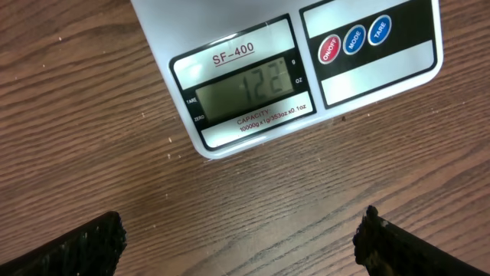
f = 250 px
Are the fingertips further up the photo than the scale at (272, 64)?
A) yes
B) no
B) no
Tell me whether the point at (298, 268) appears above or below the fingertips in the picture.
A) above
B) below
B) below
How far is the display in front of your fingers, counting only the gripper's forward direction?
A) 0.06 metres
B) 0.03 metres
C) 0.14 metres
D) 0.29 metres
A) 0.06 metres
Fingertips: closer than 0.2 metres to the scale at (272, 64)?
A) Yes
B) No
A) Yes
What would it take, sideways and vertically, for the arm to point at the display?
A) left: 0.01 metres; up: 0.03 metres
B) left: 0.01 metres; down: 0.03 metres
A) left: 0.01 metres; up: 0.03 metres
